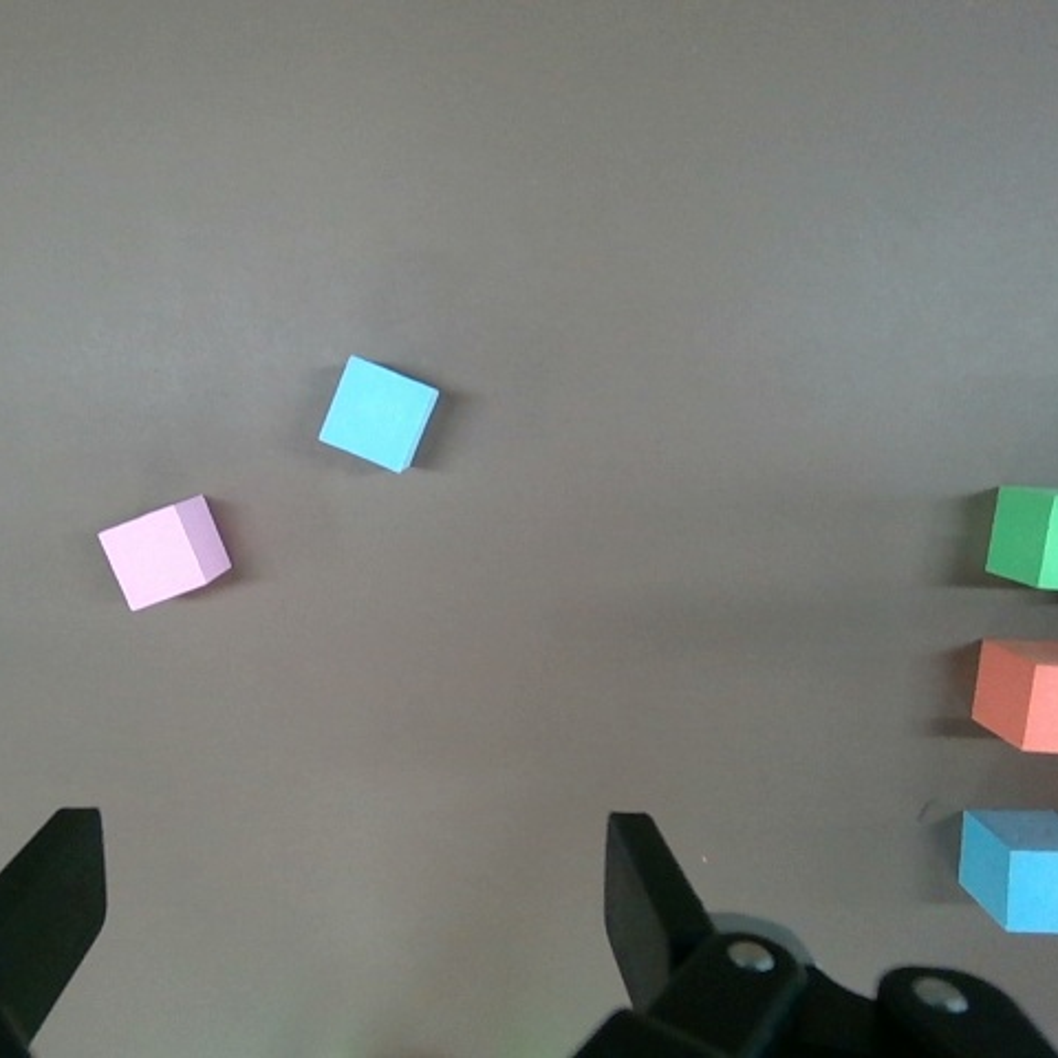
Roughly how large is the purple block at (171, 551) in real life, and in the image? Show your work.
Physical span ≈ 7.8 cm
Opposite edges: (115, 573), (218, 533)
Apparent span = √((218 − 115)² + (573 − 533)²) = 110 px
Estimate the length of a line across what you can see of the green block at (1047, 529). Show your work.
Physical span ≈ 6.1 cm
Opposite edges: (1045, 587), (1050, 490)
Apparent span = √((1050 − 1045)² + (587 − 490)²) = 97 px
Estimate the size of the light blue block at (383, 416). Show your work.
Physical span ≈ 6.2 cm
Opposite edges: (333, 396), (421, 432)
Apparent span = √((421 − 333)² + (432 − 396)²) = 95 px
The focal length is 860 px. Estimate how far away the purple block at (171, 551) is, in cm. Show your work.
Depth = focal length × physical span ÷ apparent span = 860 × 7.8 ÷ 110 = 61.0 cm
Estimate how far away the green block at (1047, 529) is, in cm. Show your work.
Depth = focal length × physical span ÷ apparent span = 860 × 6.1 ÷ 97 = 54.1 cm
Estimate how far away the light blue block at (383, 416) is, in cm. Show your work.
Depth = focal length × physical span ÷ apparent span = 860 × 6.2 ÷ 95 = 56.1 cm
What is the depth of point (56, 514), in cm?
66.2
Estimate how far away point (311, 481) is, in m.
0.636
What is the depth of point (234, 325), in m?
0.623
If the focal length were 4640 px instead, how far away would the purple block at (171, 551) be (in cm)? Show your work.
Depth = focal length × physical span ÷ apparent span = 4640 × 7.8 ÷ 110 = 329.0 cm
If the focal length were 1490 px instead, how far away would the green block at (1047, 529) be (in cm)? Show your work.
Depth = focal length × physical span ÷ apparent span = 1490 × 6.1 ÷ 97 = 93.7 cm
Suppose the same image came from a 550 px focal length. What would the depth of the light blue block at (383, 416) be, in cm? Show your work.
Depth = focal length × physical span ÷ apparent span = 550 × 6.2 ÷ 95 = 35.9 cm
